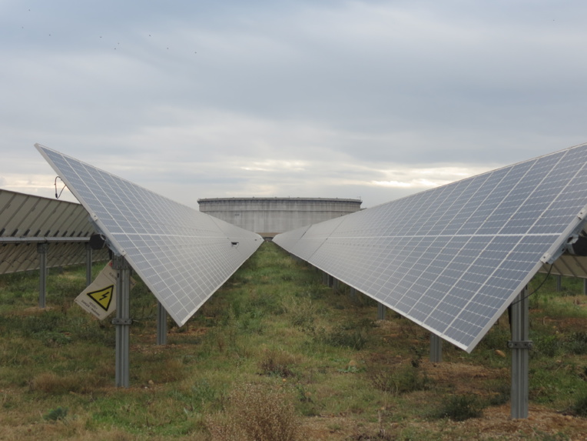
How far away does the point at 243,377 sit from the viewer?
10.3m

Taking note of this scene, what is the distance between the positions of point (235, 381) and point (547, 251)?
569 centimetres

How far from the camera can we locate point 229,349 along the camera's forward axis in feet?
41.9

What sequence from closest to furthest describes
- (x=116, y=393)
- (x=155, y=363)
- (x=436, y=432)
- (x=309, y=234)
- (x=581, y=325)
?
(x=436, y=432) → (x=116, y=393) → (x=155, y=363) → (x=581, y=325) → (x=309, y=234)

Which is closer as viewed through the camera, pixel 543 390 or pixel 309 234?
pixel 543 390

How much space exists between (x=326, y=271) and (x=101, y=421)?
15818 millimetres

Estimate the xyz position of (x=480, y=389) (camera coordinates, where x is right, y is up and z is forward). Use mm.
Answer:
(3424, -3080, 10117)

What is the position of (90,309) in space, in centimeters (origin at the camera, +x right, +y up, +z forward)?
(-367, -159, 998)

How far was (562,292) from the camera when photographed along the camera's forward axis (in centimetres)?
2597

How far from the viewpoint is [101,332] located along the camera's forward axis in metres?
14.8

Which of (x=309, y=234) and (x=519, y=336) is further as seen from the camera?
(x=309, y=234)

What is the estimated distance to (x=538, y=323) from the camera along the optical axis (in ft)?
57.5

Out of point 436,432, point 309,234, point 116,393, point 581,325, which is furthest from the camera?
point 309,234

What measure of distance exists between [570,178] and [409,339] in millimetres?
6514

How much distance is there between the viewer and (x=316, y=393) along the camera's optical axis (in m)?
9.55

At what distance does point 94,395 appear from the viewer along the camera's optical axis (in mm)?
9312

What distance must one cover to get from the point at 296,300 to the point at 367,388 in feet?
37.8

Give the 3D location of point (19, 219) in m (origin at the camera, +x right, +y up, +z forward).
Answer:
(-8.98, 0.03, 18.12)

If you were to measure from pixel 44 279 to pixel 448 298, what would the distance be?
15491 mm

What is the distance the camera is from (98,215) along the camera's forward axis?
387 inches

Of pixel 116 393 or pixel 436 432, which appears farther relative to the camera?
pixel 116 393

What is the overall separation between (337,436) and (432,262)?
5802 millimetres

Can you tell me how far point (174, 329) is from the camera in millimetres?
16203
